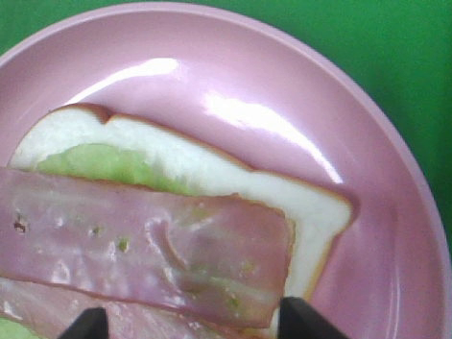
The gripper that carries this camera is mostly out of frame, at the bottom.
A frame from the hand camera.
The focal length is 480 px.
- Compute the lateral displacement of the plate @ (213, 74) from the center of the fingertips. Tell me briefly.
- For the plate: 1.4 cm right.
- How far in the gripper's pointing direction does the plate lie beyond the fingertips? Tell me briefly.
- Around 9.3 cm to go.
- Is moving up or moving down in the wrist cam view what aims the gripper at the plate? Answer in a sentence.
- Shift up, then it points at the plate.
